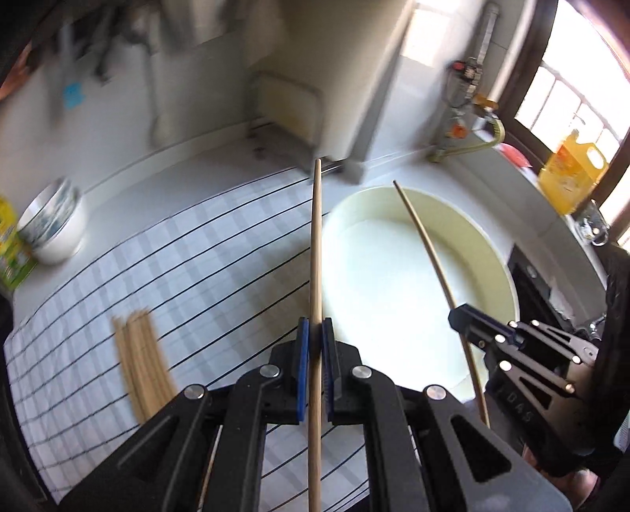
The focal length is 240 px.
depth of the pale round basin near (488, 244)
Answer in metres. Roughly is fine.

0.30

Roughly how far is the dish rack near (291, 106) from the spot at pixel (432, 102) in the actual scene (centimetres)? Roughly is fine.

31

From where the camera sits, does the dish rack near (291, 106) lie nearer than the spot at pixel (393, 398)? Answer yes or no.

No.

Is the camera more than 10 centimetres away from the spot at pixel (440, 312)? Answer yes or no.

Yes.

